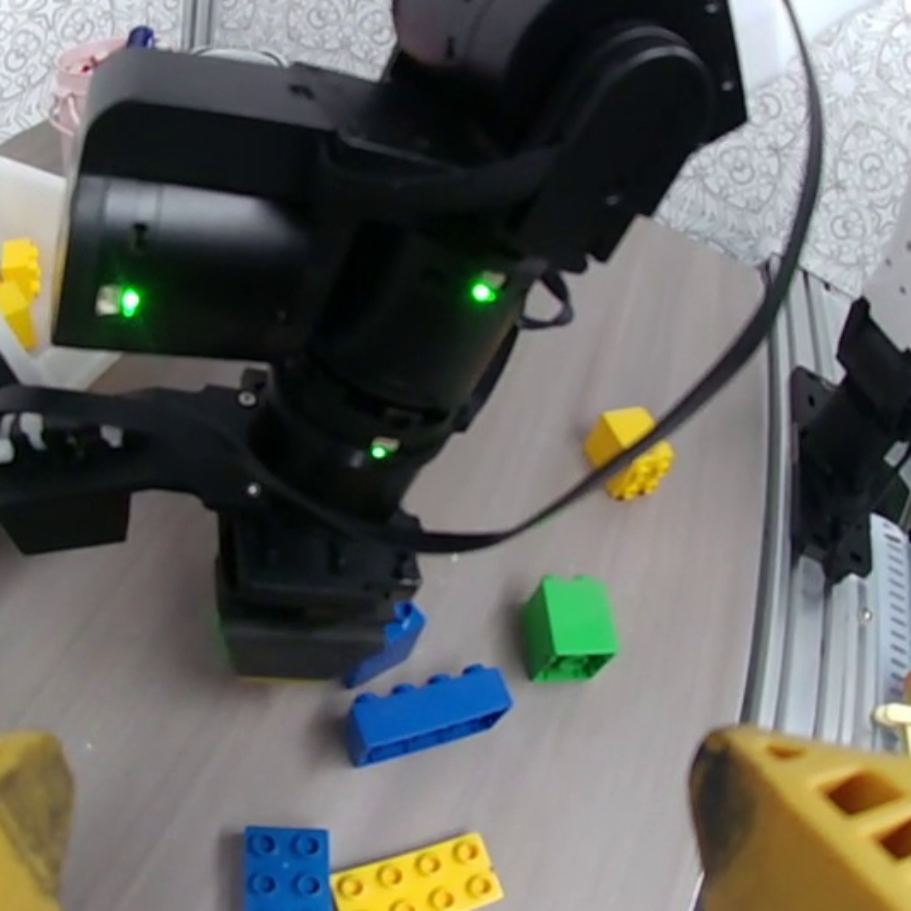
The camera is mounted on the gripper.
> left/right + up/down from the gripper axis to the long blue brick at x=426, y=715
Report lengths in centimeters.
Shift 2.1 centimeters right and 13.2 centimeters down.
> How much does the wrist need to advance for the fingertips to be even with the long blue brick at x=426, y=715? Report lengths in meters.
It's 0.125 meters.
